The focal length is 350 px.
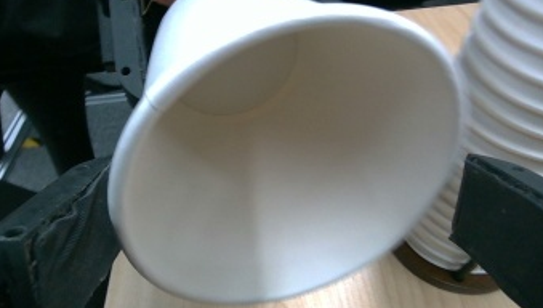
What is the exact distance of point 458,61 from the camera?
0.18 metres

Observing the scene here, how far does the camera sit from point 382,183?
111mm

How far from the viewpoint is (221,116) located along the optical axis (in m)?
0.15

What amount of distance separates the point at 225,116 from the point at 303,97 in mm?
37

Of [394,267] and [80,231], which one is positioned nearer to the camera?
[80,231]

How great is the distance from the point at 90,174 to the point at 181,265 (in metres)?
0.04

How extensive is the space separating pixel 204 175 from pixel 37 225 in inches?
2.77

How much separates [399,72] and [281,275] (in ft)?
0.23

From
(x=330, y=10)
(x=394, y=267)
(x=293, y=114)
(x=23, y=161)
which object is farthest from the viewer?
(x=23, y=161)

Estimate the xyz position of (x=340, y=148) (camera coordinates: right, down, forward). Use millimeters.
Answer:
(24, -2, 124)

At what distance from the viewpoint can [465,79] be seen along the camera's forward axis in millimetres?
176

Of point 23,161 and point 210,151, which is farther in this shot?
point 23,161

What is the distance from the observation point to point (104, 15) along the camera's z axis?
0.12 metres

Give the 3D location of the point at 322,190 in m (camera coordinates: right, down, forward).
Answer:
(0.018, 0.013, 0.125)

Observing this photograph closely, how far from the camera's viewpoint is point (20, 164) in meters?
1.15

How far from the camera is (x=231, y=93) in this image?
14.7 cm

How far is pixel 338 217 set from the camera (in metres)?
0.12

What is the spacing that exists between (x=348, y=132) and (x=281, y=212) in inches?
1.45

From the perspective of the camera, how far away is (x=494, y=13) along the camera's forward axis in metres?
0.15

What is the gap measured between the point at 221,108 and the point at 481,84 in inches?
4.79

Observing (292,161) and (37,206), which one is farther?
(292,161)

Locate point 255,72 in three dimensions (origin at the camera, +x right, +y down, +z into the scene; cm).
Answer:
(-0.7, -3.3, 14.1)

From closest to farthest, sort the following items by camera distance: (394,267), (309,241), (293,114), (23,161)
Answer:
(309,241) → (293,114) → (394,267) → (23,161)
